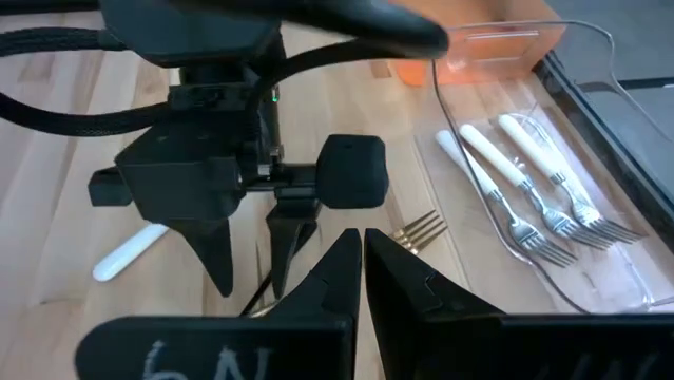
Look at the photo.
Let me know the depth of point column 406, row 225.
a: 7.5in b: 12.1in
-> b
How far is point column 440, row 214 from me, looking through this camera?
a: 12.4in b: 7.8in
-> a
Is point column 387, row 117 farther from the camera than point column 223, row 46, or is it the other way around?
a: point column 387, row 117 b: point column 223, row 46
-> a
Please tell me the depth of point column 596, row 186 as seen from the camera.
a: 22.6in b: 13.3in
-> b
